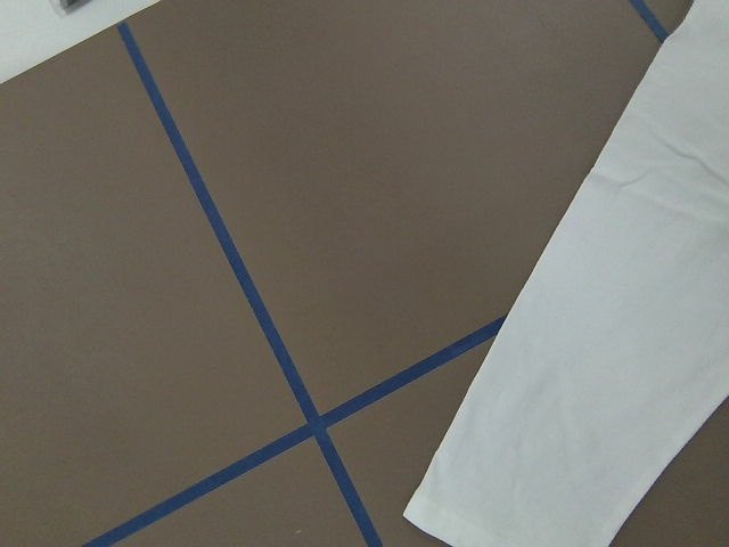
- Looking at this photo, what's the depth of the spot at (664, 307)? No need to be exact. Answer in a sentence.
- The depth is 16 inches.
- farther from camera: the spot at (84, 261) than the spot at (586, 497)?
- Yes
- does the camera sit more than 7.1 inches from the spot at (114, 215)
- Yes
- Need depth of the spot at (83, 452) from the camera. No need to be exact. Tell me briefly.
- 16 inches or so.
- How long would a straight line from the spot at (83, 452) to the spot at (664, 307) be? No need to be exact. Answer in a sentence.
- I'd say 18 inches.
